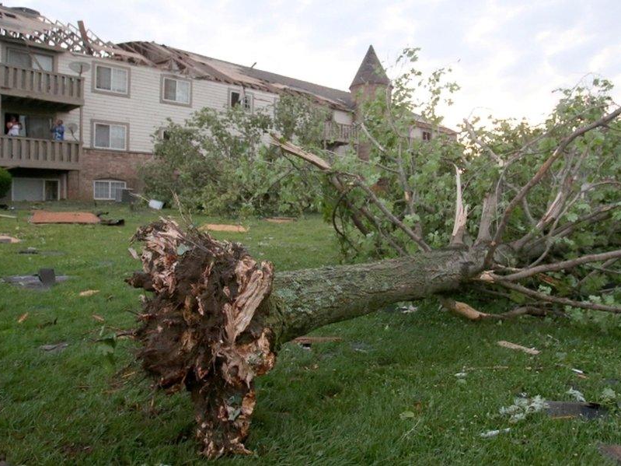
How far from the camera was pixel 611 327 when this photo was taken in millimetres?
4860

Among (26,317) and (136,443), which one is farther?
(26,317)

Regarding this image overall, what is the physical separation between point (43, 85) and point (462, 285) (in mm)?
18030

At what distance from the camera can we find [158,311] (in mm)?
2934

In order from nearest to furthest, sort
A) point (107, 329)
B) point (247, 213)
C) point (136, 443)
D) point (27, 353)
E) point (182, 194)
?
point (136, 443) < point (27, 353) < point (107, 329) < point (247, 213) < point (182, 194)

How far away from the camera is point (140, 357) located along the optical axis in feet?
8.98

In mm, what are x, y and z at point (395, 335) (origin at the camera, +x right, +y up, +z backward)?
(709, -859, -4794)

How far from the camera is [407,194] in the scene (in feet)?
19.4

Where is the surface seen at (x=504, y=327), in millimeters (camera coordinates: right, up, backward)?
(1692, -829, -5026)

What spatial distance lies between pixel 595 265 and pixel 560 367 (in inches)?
66.2

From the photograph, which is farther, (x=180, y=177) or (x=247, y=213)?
(x=180, y=177)

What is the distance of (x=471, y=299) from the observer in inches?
232

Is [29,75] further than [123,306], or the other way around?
[29,75]

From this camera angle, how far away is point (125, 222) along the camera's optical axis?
1288cm

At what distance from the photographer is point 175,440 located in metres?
2.81

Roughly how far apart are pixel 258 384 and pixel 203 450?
87cm

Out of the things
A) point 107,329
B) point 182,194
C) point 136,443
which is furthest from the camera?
point 182,194

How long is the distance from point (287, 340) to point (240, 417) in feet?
2.38

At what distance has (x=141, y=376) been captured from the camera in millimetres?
3248

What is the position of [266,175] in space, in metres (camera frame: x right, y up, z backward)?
(-0.42, 0.55, -5.43)

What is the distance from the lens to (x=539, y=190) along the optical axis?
639cm

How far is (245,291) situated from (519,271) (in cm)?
294

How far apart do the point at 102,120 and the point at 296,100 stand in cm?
759
